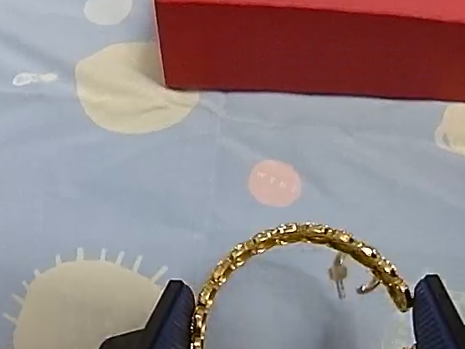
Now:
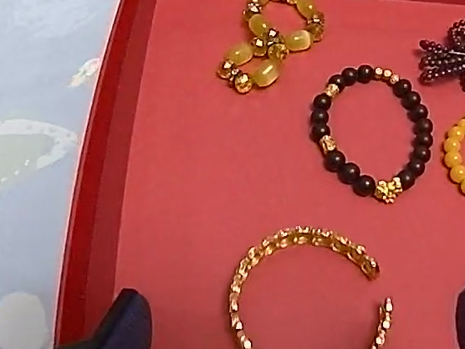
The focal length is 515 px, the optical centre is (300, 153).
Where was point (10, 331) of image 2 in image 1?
[99, 10]
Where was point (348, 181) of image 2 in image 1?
out of view
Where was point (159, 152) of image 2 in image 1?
out of view
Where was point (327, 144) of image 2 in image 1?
out of view
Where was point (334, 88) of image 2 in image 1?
out of view
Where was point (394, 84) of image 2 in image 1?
out of view
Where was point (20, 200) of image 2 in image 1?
out of view
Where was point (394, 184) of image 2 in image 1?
out of view
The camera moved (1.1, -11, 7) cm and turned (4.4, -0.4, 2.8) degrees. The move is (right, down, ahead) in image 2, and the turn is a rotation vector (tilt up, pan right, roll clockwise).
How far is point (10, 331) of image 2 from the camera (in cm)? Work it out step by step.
Match in image 1: (99, 10)
Lens distortion: too large to triangulate
Estimated depth ≈ 15.8 cm
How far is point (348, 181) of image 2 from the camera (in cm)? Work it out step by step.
Match in image 1: out of view, so can't triangulate
Estimated depth ≈ 20.9 cm
